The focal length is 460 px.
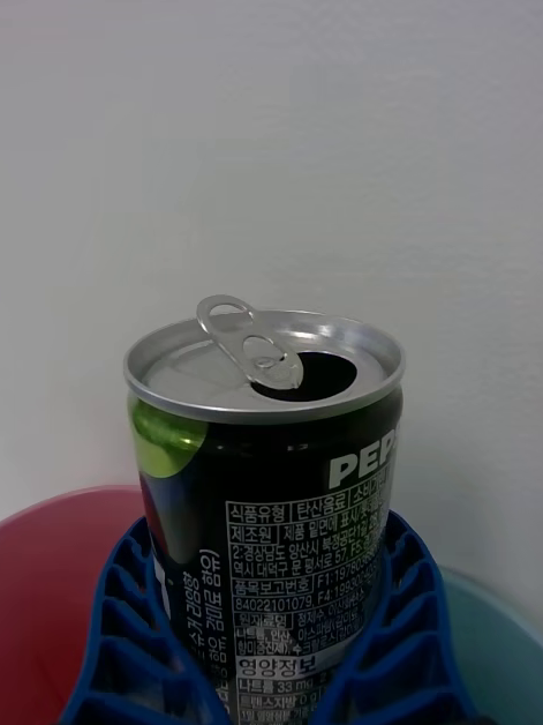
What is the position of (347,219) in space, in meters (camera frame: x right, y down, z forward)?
(0.028, -0.053, 0.169)

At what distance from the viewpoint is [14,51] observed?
20.6 centimetres

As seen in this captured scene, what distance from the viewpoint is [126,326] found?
0.808 feet

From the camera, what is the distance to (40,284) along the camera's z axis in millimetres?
265

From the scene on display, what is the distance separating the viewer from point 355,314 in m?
0.183

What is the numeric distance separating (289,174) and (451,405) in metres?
0.110

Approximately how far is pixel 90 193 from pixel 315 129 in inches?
4.69

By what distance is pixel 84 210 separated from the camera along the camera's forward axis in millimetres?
226

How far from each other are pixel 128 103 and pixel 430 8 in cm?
12.2

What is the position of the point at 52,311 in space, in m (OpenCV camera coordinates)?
(-0.132, -0.031, 0.270)

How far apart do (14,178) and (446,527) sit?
0.280m

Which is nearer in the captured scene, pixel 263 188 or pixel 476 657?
pixel 263 188

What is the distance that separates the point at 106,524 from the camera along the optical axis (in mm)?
306

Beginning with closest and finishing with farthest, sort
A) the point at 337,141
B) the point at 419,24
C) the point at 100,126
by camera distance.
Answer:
1. the point at 419,24
2. the point at 337,141
3. the point at 100,126

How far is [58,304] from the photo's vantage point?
26.5 cm

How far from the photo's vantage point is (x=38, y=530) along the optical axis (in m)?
0.294

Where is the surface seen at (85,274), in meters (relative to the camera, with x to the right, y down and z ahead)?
(-0.101, -0.048, 0.244)

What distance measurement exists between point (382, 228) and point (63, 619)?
33.0 cm

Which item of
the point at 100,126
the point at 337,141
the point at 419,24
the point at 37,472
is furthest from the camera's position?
the point at 37,472

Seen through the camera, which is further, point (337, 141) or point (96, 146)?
point (96, 146)

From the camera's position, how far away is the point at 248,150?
17.5 cm

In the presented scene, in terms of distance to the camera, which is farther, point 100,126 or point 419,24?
point 100,126

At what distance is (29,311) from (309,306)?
19.0cm
